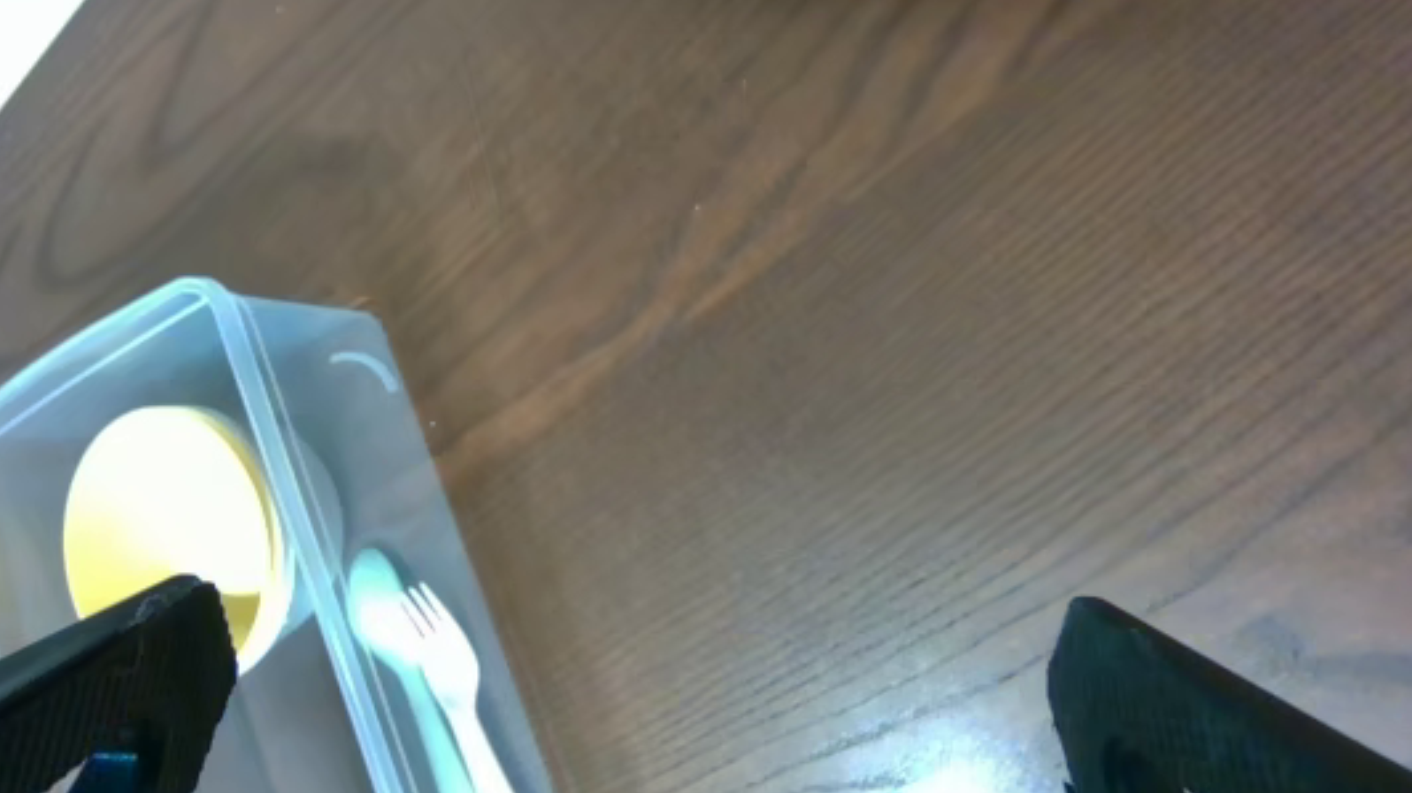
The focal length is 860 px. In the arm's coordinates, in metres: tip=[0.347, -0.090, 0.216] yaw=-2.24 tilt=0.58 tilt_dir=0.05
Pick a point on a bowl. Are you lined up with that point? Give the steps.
Bowl: pixel (173, 537)
Spot straight below the gripper: (888, 444)
Gap right in the picture ≈ -0.282 m
Gap up in the picture ≈ -0.047 m
Picture right, in the arm's axes = (cos(yaw), sin(yaw)) = (cos(-2.24), sin(-2.24)) = (-0.620, -0.784)
Picture up, in the arm's axes = (-sin(yaw), cos(yaw)) = (0.784, -0.620)
Move = gap right × picture right + gap up × picture up = -0.282 × (-0.620, -0.784) + (-0.047) × (0.784, -0.620) = (0.138, 0.250) m
Goal = tip + move = (0.347, -0.090) + (0.138, 0.250) = (0.485, 0.160) m
Length of the move = √(0.138² + 0.250²) = 0.286 m
Lined up (within 0.02 m)? 0.286 ≥ 0.02, so no
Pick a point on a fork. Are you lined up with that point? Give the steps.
Fork: pixel (447, 664)
Spot straight below the gripper: (888, 444)
Gap right in the picture ≈ -0.185 m
Gap up in the picture ≈ -0.106 m
Picture right, in the arm's axes = (cos(yaw), sin(yaw)) = (cos(-2.24), sin(-2.24)) = (-0.620, -0.784)
Picture up, in the arm's axes = (-sin(yaw), cos(yaw)) = (0.784, -0.620)
Move = gap right × picture right + gap up × picture up = -0.185 × (-0.620, -0.784) + (-0.106) × (0.784, -0.620) = (0.032, 0.211) m
Goal = tip + move = (0.347, -0.090) + (0.032, 0.211) = (0.379, 0.121) m
Length of the move = √(0.032² + 0.211²) = 0.213 m
Lined up (within 0.02 m)? 0.213 ≥ 0.02, so no
